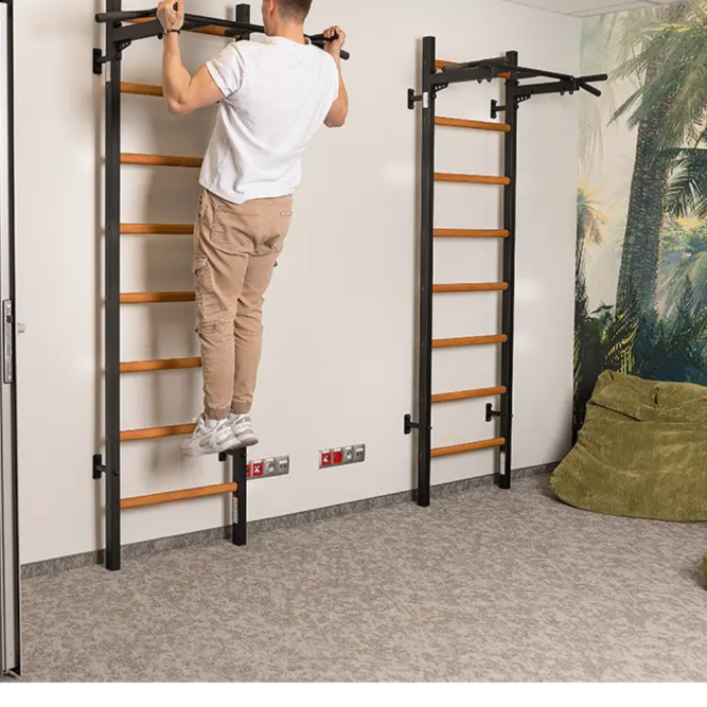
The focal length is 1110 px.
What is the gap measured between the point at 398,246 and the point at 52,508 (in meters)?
2.07

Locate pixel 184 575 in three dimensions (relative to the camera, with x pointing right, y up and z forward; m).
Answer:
(-0.63, -0.82, 4.14)

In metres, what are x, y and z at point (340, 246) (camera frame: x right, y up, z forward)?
(-0.06, 0.48, 5.00)

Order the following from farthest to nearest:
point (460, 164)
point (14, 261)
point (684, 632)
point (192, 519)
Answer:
point (460, 164)
point (192, 519)
point (684, 632)
point (14, 261)

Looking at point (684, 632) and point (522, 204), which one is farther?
point (522, 204)

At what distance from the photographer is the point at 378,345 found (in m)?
5.23

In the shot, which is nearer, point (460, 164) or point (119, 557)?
point (119, 557)

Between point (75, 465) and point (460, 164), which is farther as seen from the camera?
point (460, 164)

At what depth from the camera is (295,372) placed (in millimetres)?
4872

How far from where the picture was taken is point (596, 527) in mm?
4992

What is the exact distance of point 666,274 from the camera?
5.75m

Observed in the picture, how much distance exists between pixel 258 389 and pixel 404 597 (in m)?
1.19

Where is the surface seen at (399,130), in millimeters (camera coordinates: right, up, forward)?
(215, 1048, 5189)

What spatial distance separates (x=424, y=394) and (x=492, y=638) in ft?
6.17

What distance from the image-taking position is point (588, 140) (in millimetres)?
6006

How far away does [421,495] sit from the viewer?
5.34 m

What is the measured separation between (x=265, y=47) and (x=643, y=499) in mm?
2763

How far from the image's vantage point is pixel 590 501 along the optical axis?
5.28 meters

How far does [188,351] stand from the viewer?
4466 millimetres

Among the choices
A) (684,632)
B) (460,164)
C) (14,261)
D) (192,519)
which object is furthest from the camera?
(460,164)

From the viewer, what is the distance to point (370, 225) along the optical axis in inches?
201

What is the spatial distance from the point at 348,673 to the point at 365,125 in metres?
2.65

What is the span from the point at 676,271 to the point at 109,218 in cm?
304
